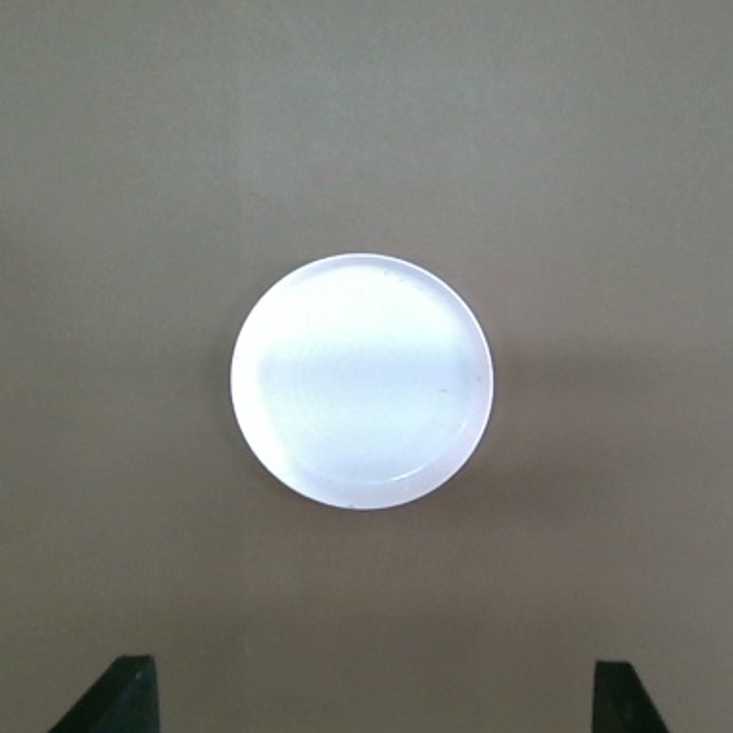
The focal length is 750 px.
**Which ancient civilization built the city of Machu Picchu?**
Machu Picchu was built by the Inca civilization in the 15th century.

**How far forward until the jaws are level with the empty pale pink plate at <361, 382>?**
38.3 centimetres

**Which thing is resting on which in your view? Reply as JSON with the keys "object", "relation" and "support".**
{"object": "round white dish or lid", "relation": "on", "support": "plain brownish-grey surface"}

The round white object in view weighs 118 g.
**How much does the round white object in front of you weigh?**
The round white object weighs 118 g.

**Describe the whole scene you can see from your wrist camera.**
A single round, white, shallow object with a raised rim sits near the middle of a plain brownish-grey surface. Bright light reflects off it, and a soft shadow falls to its right. Two dark gripper fingertips show at the bottom left and bottom right.

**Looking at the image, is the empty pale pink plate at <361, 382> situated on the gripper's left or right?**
Left

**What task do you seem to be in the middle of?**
I seem to be hovering over a round white object, perhaps getting ready to pick it up.

